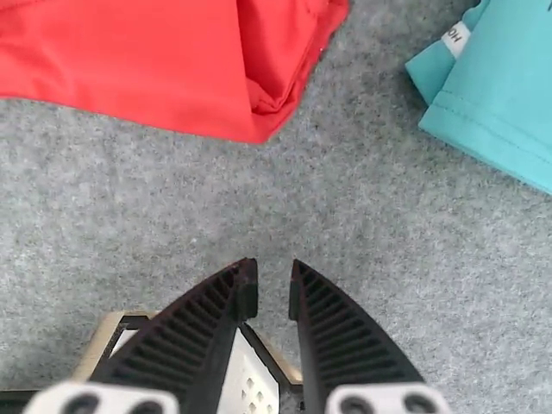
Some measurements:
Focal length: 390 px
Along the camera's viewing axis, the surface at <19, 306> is 216 mm out.
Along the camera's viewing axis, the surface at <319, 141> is 194 mm out.
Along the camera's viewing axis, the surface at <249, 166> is 196 mm out.
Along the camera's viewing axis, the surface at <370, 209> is 206 mm out.
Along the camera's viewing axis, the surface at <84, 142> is 189 mm out.
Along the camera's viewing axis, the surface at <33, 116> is 185 mm out.
